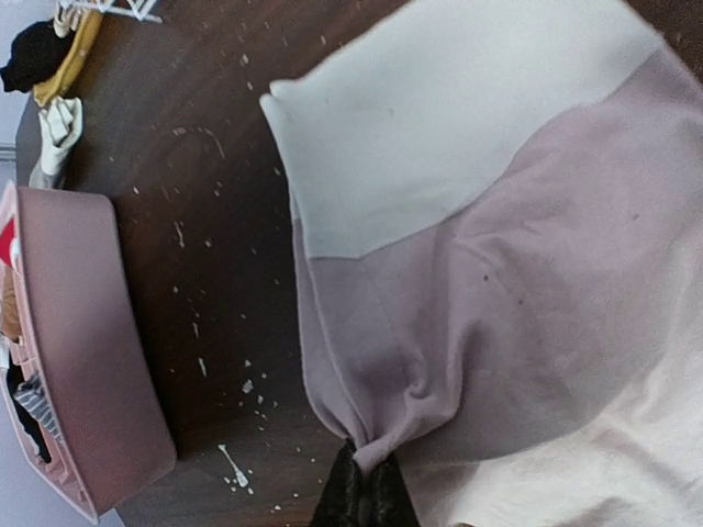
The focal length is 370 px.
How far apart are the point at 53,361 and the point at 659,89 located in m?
0.314

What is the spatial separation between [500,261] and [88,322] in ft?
0.771

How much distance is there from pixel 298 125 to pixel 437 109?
0.203 feet

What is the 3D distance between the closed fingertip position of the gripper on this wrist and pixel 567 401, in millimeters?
68

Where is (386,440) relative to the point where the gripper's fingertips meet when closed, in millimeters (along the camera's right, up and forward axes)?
(5, 10, -6)

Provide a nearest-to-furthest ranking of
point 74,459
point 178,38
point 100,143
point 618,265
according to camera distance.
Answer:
point 618,265 → point 74,459 → point 178,38 → point 100,143

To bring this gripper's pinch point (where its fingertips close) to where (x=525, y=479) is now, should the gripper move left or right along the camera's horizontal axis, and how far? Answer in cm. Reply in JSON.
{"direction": "right", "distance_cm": 6.2}

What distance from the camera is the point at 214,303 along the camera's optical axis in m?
0.191

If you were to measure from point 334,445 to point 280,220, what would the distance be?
0.359ft

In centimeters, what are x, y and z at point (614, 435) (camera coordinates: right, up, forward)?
(9.2, -5.9, 10.4)

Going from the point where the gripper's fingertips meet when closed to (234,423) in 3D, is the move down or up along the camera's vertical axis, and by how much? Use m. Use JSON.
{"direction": "down", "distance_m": 0.035}

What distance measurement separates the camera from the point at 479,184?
0.121 metres

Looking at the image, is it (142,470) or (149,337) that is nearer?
(142,470)

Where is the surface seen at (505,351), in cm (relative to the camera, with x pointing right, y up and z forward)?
(4.5, -2.4, 10.7)

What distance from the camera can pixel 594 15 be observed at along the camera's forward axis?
93mm

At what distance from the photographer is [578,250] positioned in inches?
4.07

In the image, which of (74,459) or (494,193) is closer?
(494,193)

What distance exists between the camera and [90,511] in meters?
0.161

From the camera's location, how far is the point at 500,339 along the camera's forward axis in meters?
0.108

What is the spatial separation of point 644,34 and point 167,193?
252 mm

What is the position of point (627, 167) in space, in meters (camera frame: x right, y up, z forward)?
(0.087, 0.035, 0.096)

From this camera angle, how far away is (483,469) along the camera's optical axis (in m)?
0.123

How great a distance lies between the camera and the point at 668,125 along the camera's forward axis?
88mm

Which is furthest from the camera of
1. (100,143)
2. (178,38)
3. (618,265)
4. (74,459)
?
(100,143)

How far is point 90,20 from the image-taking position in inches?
9.12

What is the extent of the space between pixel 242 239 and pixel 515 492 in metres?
0.169

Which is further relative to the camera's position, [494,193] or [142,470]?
[142,470]
